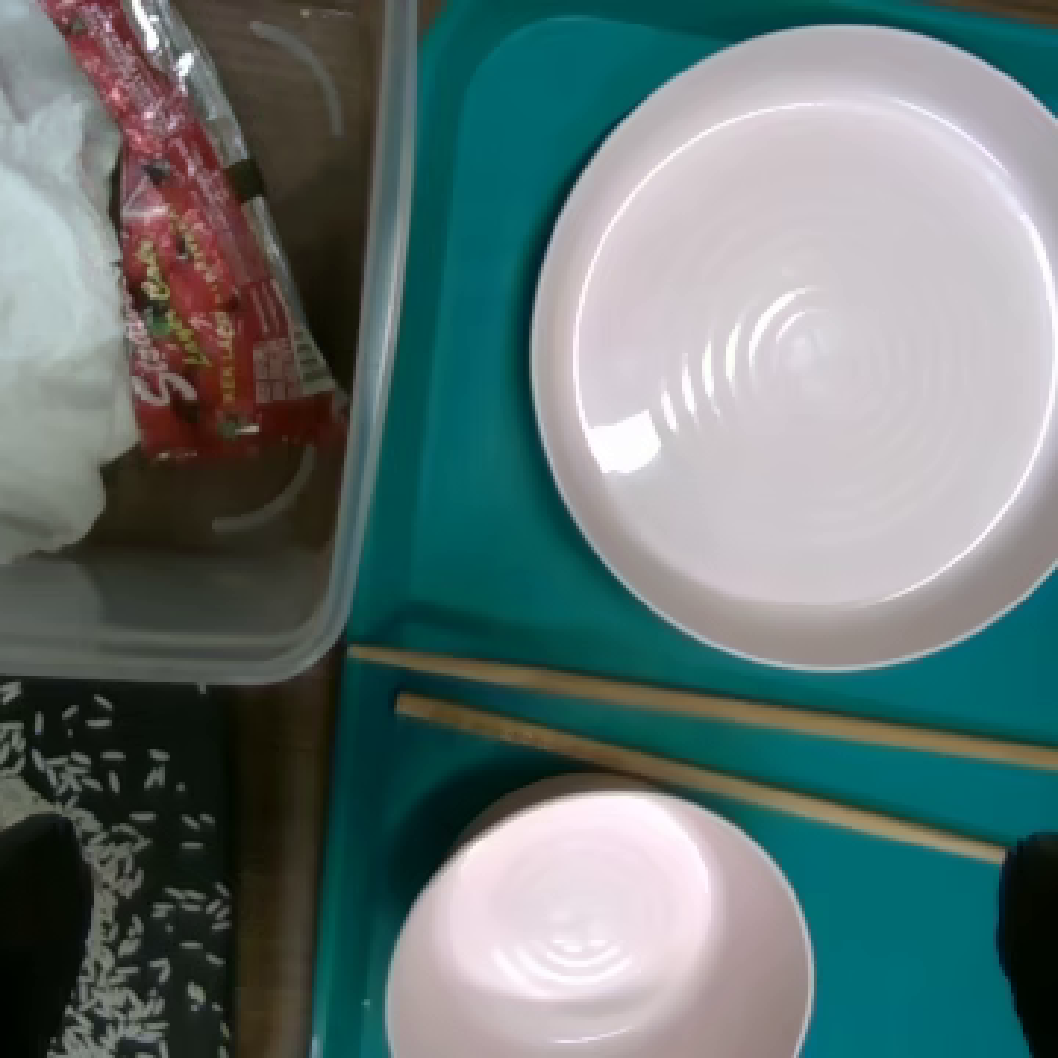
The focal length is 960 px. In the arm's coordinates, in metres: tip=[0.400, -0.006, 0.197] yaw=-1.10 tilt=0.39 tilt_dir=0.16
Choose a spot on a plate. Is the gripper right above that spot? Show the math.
Plate: at (836, 298)
Going straight down, the gripper lands at: (462, 586)
Gap right in the picture ≈ 0.115 m
Gap up in the picture ≈ 0.091 m
Picture right, in the arm's axes = (cos(yaw), sin(yaw)) = (cos(-1.10), sin(-1.10)) = (0.454, -0.891)
Picture up, in the arm's axes = (-sin(yaw), cos(yaw)) = (0.891, 0.454)
Move = gap right × picture right + gap up × picture up = 0.115 × (0.454, -0.891) + 0.091 × (0.891, 0.454) = (0.133, -0.061) m
Target = tip + move = (0.400, -0.006) + (0.133, -0.061) = (0.533, -0.067) m
Distance to move = √(0.133² + (-0.061)²) = 0.146 m
Lined up (within 0.02 m)? 0.146 ≥ 0.02, so no
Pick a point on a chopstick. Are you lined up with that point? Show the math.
Chopstick: at (877, 733)
Going straight down, the gripper lands at: (462, 586)
Gap right in the picture ≈ 0.136 m
Gap up in the picture ≈ -0.049 m
Picture right, in the arm's axes = (cos(yaw), sin(yaw)) = (cos(-1.10), sin(-1.10)) = (0.454, -0.891)
Picture up, in the arm's axes = (-sin(yaw), cos(yaw)) = (0.891, 0.454)
Move = gap right × picture right + gap up × picture up = 0.136 × (0.454, -0.891) + (-0.049) × (0.891, 0.454) = (0.018, -0.143) m
Target = tip + move = (0.400, -0.006) + (0.018, -0.143) = (0.418, -0.149) m
Distance to move = √(0.018² + (-0.143)²) = 0.144 m
Lined up (within 0.02 m)? 0.144 ≥ 0.02, so no
